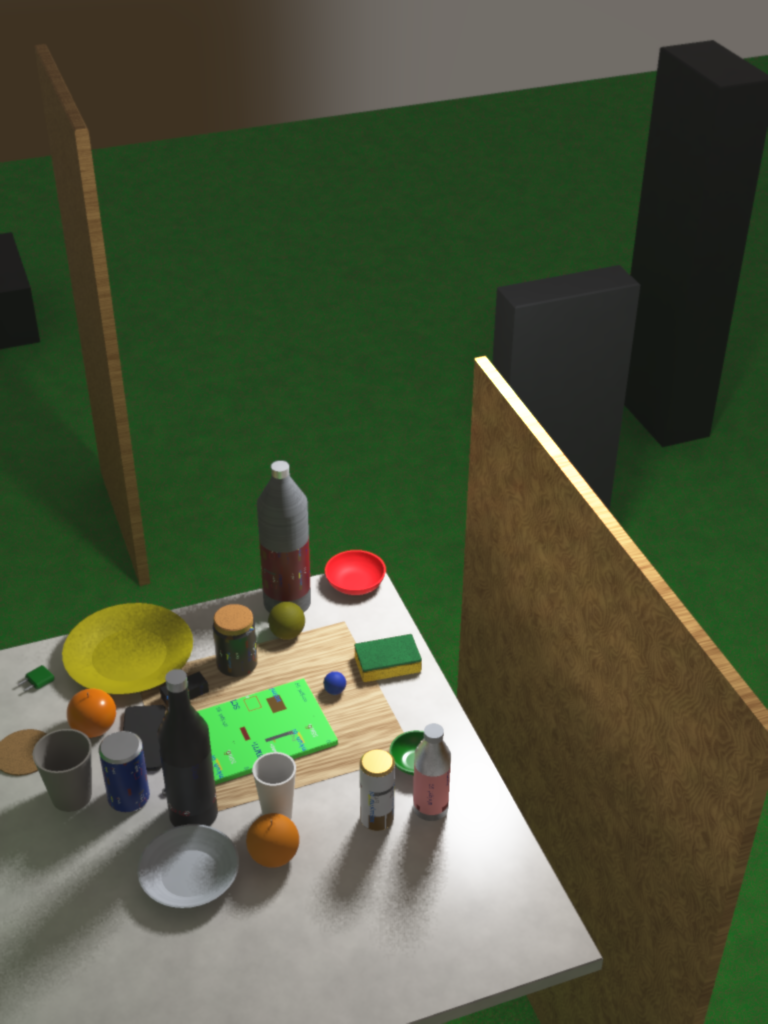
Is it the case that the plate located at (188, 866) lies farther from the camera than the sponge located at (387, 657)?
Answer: nope
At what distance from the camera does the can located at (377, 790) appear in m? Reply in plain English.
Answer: Maybe 2.0 meters.
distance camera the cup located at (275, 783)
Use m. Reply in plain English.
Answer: That's 2.1 meters.
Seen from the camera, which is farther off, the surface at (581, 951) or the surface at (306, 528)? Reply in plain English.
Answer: The surface at (306, 528), it's more distant.
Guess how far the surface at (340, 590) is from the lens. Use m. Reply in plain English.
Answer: The surface at (340, 590) sits about 2.5 meters away.
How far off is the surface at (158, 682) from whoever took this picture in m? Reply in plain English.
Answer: Approximately 2.3 meters.
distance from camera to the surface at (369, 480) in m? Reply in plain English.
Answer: 4.4 meters from the camera.
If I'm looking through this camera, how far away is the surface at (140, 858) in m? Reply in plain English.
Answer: 2.0 meters, roughly.
